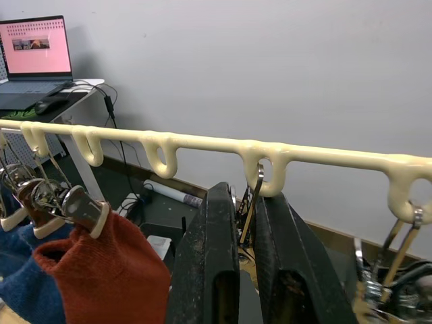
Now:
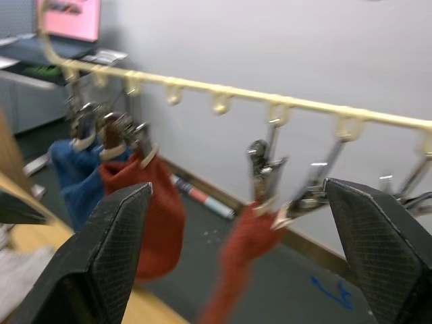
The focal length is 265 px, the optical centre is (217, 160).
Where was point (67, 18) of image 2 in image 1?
[36, 55]
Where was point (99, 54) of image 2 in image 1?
[75, 85]
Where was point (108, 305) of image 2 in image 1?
on the gripper
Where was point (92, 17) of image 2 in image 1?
[61, 49]
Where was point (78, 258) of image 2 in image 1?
on the gripper
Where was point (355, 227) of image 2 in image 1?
on the gripper
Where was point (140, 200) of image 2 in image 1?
on the gripper
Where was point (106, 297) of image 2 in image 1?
on the gripper
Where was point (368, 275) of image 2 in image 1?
on the gripper
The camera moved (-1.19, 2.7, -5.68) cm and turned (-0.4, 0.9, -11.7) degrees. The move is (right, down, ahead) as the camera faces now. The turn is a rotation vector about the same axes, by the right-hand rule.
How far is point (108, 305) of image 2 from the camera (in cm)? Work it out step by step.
Same point in image 1: it moves with the camera, so can't triangulate
Estimated depth ≈ 6.6 cm
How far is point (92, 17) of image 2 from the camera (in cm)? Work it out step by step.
Same point in image 1: (61, 49)
Lens distortion: small
Without the rotation = (61, 49) rotated by (0.4, -0.9, 11.7) degrees = (81, 16)
Parallax in x = 81 − 92 = -11 px
Pixels from centre = 81 − 217 = -136 px
Depth = (focal length × move right − pixels from centre × move ahead) ÷ parallax = (265 × (-1.19) − (-136) × (-5.68)) ÷ (-11) = (-315.35 − 772.48) ÷ (-11) = -1087.83 ÷ (-11) = 98.9 cm
